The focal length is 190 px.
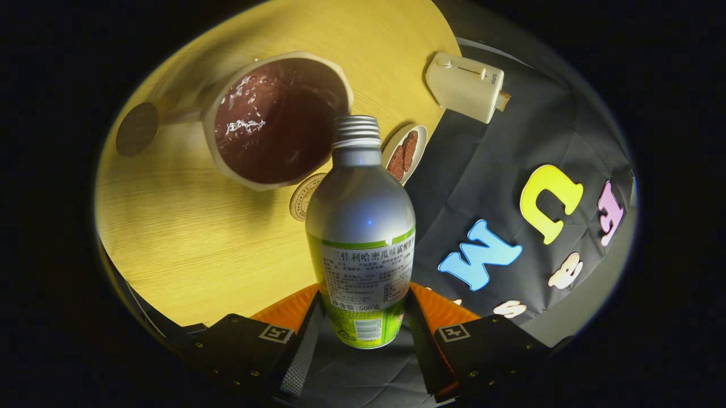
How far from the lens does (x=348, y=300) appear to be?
95mm

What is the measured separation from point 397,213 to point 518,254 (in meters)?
0.843

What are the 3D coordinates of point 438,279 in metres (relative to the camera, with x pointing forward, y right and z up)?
(0.786, 0.334, -0.371)

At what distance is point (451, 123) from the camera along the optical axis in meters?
0.610

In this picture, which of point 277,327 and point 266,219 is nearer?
point 277,327

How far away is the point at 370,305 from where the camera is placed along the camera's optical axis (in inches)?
3.77

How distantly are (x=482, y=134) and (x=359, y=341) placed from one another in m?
0.796

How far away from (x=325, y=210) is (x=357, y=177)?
23mm

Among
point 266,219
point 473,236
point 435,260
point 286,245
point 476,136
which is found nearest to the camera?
point 266,219

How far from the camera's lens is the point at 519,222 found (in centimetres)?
57.2

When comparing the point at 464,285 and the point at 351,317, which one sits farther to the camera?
the point at 464,285

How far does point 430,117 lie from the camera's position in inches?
18.61

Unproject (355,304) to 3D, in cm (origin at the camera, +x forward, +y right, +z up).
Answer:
(9.5, -0.7, -6.1)

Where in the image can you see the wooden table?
(187, 238)

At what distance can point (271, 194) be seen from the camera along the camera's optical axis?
0.244 m

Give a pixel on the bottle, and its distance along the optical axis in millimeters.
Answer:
(361,227), 81 millimeters

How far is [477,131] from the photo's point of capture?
1.876 ft

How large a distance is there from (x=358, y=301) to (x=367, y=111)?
0.325 metres

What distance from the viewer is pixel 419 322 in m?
0.088

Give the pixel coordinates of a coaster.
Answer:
(302, 198)

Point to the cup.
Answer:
(277, 119)
